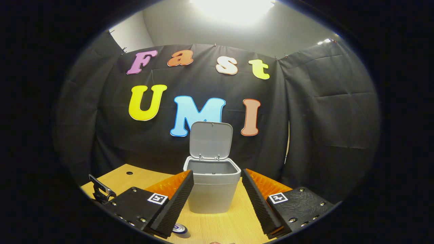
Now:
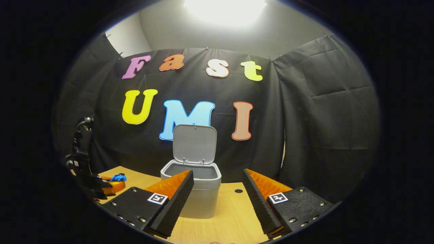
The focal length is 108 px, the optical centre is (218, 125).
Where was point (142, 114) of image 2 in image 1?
[151, 110]
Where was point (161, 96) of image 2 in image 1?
[170, 91]
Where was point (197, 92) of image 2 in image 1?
[207, 88]
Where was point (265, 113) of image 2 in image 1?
[271, 111]
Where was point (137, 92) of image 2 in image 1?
[145, 87]
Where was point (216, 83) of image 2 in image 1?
[225, 80]
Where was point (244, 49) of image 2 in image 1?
[250, 47]
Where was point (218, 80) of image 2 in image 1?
[227, 77]
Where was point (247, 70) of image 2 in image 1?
[254, 68]
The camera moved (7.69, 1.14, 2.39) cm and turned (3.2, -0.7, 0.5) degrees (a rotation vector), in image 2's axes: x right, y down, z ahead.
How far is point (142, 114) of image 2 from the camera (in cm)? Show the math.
In image 1: (151, 110)
Lens distortion: too large to triangulate
Estimated depth ~ 60.8 cm
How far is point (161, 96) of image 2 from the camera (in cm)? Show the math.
In image 1: (170, 91)
Lens distortion: too large to triangulate
Estimated depth ~ 65.4 cm
